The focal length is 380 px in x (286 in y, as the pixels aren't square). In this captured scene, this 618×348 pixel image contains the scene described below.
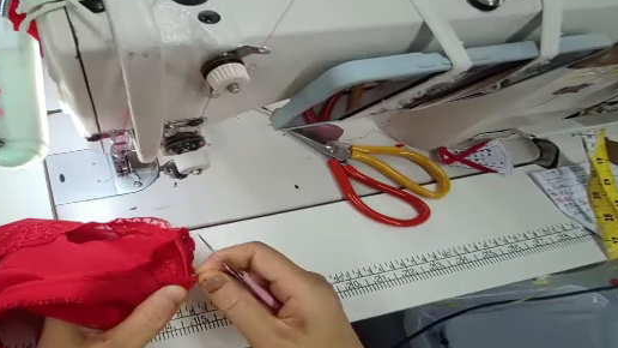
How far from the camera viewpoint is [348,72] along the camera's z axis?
17.4 centimetres

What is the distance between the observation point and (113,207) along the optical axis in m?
0.29

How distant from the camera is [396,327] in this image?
86.7 cm

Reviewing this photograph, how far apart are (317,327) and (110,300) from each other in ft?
0.38

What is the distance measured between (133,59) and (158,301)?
0.19m

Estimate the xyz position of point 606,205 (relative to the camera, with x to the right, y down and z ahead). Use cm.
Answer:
(24.0, 3.5, 45.5)

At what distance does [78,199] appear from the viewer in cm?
28.1

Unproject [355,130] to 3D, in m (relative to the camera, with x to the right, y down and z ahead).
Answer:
(0.042, -0.059, 0.431)

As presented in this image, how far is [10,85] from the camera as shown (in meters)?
0.12

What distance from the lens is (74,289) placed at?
0.17 metres

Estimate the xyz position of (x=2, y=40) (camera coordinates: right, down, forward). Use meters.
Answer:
(-0.125, -0.076, 0.124)

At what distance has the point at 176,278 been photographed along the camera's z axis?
225 mm

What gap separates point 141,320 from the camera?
0.651ft

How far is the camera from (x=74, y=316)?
0.18 metres

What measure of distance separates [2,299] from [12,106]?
0.14 meters
